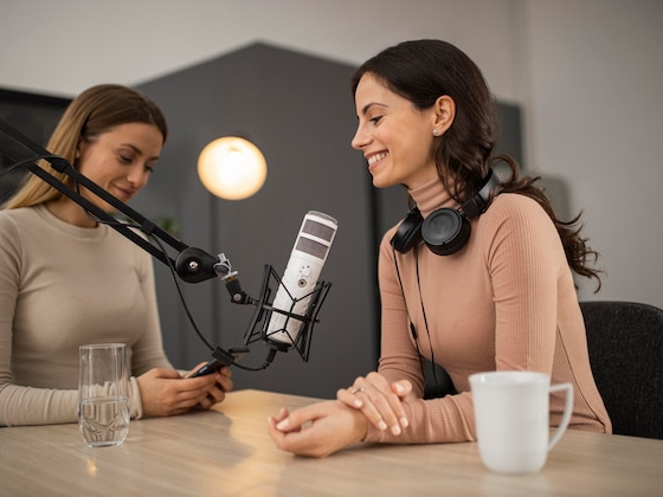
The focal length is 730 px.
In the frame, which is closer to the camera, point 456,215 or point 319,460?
point 319,460

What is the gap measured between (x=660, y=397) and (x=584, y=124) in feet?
14.7

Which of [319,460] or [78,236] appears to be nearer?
[319,460]

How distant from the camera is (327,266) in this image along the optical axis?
371 centimetres

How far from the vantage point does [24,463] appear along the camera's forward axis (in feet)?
3.54

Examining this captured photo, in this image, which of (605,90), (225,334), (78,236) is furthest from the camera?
(605,90)

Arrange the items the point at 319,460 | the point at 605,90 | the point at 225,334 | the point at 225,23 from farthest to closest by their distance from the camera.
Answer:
the point at 605,90, the point at 225,23, the point at 225,334, the point at 319,460

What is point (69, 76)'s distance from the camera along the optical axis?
3.85 m

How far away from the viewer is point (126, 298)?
1840mm

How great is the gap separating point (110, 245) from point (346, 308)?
2.01 m

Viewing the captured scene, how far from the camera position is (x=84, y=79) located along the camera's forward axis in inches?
154

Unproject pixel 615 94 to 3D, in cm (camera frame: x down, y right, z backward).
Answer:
(-114, 209, -539)

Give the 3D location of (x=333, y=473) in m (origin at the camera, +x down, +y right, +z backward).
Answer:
(0.29, 0.00, -0.94)

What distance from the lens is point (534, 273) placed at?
123cm

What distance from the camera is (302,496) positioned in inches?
33.2

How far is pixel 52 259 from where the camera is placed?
68.3 inches

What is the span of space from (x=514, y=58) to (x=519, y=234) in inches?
202

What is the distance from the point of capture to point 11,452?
3.79 feet

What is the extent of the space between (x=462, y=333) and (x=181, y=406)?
57 cm

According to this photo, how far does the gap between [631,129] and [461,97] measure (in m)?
4.29

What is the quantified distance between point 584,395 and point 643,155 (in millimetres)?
4355

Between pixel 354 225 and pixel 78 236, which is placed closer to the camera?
pixel 78 236

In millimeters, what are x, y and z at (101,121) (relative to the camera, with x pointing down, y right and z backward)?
(-320, -579, -1833)
